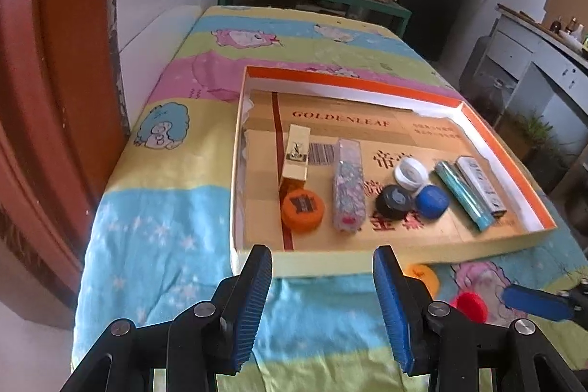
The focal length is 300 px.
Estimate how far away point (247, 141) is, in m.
0.245
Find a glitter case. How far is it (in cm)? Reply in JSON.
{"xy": [349, 185], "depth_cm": 21.3}
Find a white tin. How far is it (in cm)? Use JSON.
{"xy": [480, 183], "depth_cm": 27.3}
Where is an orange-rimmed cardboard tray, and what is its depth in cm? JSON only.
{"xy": [354, 262], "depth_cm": 16.9}
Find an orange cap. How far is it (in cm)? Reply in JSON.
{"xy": [303, 209], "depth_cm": 19.9}
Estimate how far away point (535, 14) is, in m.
1.420
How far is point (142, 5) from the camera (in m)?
0.215
